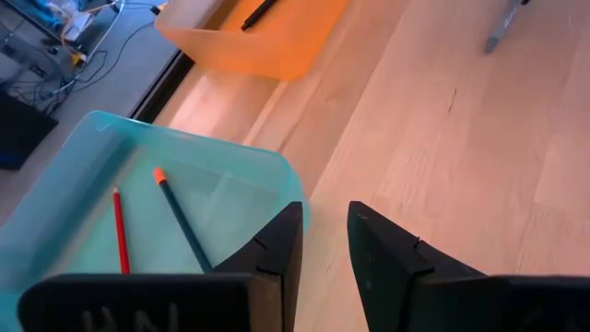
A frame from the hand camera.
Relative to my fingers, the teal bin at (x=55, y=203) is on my left.
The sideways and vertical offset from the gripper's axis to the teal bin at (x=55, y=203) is 10 inches left and 3 inches down.
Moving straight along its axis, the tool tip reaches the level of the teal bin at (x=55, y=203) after 7 inches.
